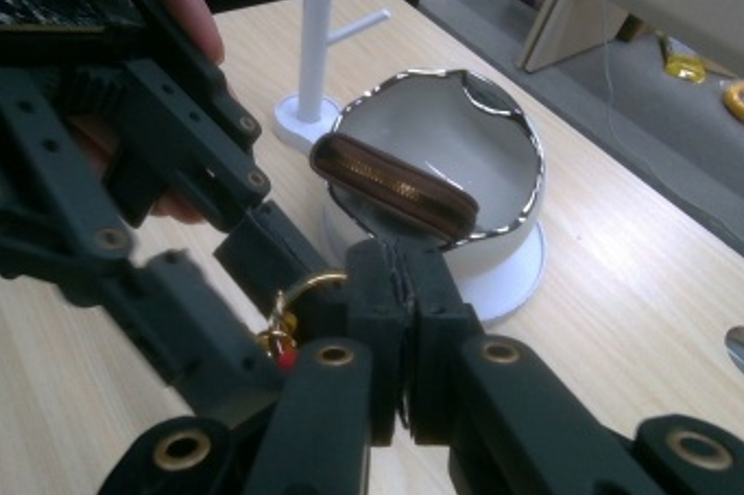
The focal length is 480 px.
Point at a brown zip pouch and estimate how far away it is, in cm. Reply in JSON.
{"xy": [365, 171], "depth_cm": 23.5}
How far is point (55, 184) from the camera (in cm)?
9.3
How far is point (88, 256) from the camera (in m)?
0.090
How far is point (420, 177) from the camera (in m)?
0.230
